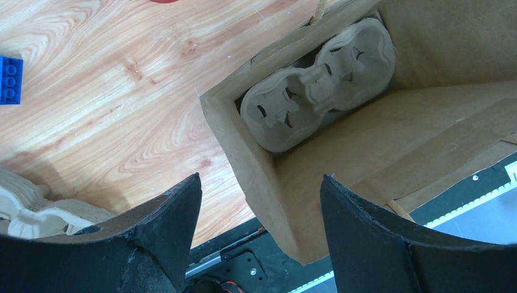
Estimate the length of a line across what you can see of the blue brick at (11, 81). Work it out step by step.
Real span ≈ 6.3 cm
Opposite edges: (11, 58), (11, 104)
Span in pixels = 104 - 58 = 46 px
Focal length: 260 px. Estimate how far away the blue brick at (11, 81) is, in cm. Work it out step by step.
Distance from the camera = focal length × real span / span in pixels = 260 × 6.3 / 46 = 35.6 cm
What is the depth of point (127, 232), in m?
0.070
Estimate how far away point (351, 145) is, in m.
0.264
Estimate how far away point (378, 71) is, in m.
0.360
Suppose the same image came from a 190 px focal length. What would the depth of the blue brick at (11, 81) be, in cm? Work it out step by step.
Distance from the camera = focal length × real span / span in pixels = 190 × 6.3 / 46 = 26.0 cm
